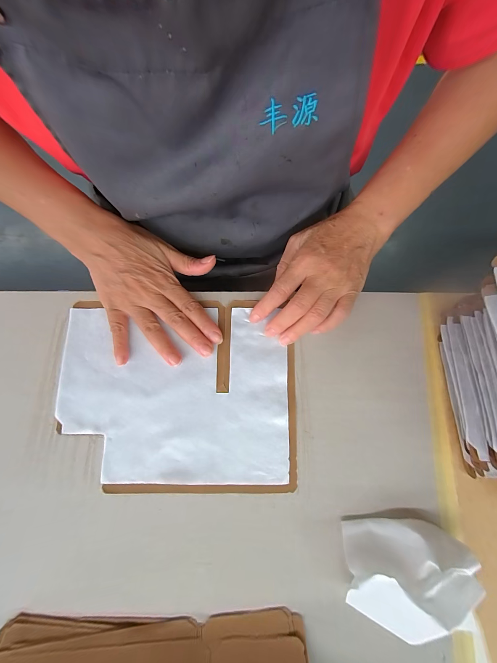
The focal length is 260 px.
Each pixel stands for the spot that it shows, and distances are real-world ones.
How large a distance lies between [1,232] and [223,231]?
1.489 metres

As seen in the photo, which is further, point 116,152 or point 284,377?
point 284,377

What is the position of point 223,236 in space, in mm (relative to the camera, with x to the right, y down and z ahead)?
(-28, -107, 293)

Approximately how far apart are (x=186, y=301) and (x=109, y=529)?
0.235m

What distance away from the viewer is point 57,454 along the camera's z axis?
0.860ft

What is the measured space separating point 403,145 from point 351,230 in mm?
98

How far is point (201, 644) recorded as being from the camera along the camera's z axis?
0.725 feet

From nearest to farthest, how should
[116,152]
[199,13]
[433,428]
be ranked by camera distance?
[199,13] < [116,152] < [433,428]

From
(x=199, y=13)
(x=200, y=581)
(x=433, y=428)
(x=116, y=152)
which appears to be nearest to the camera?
(x=199, y=13)

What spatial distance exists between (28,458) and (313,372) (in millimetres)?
304

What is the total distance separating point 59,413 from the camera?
0.883 ft

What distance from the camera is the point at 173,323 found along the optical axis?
0.273 m

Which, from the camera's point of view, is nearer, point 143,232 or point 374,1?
point 374,1

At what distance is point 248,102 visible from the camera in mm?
175

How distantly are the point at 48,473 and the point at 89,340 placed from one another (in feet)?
0.448

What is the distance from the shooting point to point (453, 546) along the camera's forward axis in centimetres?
22.3

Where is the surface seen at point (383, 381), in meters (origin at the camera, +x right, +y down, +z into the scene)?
(0.144, 0.053, 0.276)

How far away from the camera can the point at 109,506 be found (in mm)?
254

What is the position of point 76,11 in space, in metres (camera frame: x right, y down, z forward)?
(-0.081, -0.150, 0.122)

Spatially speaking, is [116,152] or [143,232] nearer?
[116,152]

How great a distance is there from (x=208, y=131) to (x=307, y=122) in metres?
0.072

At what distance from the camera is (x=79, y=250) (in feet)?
0.854

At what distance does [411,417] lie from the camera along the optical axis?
0.862 ft
